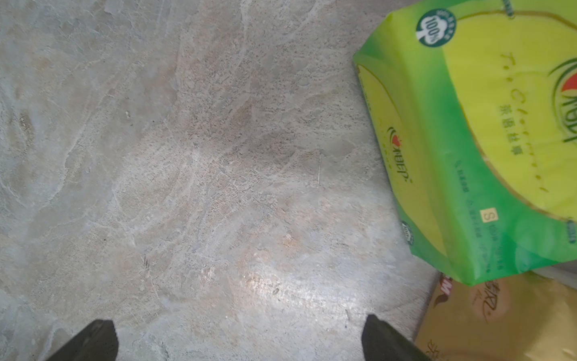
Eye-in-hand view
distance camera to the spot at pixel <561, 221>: 14.0 cm
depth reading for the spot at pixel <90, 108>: 19.2 cm
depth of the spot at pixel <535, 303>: 14.6 cm
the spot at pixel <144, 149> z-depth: 19.7 cm
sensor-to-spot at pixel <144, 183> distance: 19.9 cm
